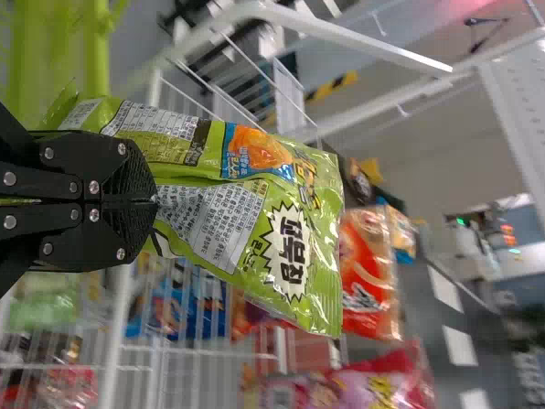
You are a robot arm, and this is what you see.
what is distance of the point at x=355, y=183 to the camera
143.6 cm

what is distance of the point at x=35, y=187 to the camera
10.7 cm

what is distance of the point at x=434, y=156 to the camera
159.3 cm

